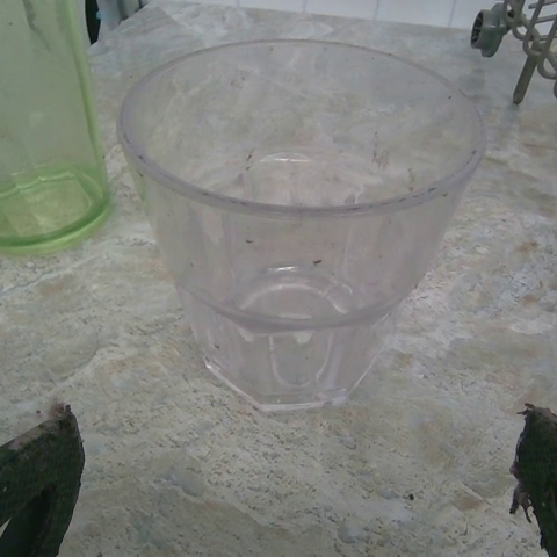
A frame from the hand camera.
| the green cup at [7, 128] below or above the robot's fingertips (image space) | Above |
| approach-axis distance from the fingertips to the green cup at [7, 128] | 87 mm |
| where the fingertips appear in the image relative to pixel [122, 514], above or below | Above |
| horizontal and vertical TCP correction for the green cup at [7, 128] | Left: 98 mm and up: 49 mm |
